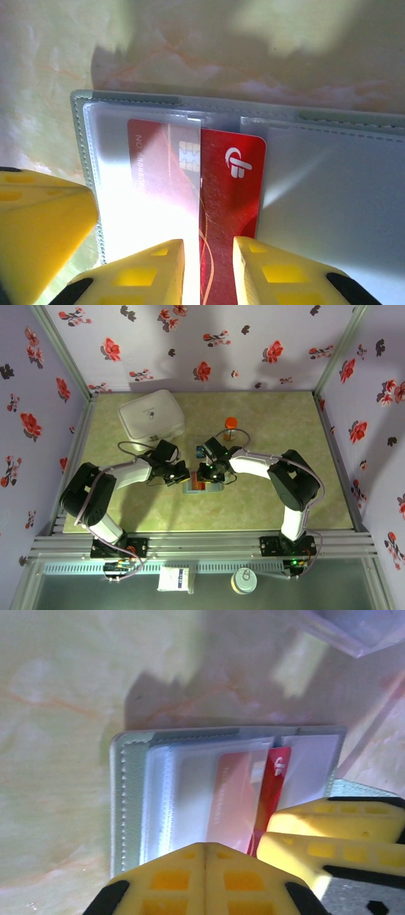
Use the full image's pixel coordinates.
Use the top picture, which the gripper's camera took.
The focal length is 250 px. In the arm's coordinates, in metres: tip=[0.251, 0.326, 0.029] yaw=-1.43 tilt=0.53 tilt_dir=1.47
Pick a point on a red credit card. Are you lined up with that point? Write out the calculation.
Red credit card: at (234, 184)
Spot straight below the gripper: (216, 239)
Gap right in the image ≈ 0.008 m
Gap up in the image ≈ 0.025 m
Image right, in the arm's axes = (cos(yaw), sin(yaw)) = (cos(-1.43), sin(-1.43)) = (0.140, -0.990)
Image up, in the arm's axes = (-sin(yaw), cos(yaw)) = (0.990, 0.140)
Move = gap right × image right + gap up × image up = 0.008 × (0.140, -0.990) + 0.025 × (0.990, 0.140) = (0.026, -0.004) m
Target = tip + move = (0.251, 0.326) + (0.026, -0.004) = (0.277, 0.322) m
Distance to move = √(0.026² + (-0.004)²) = 0.026 m
Lined up (within 0.02 m)? 0.026 ≥ 0.02, so no
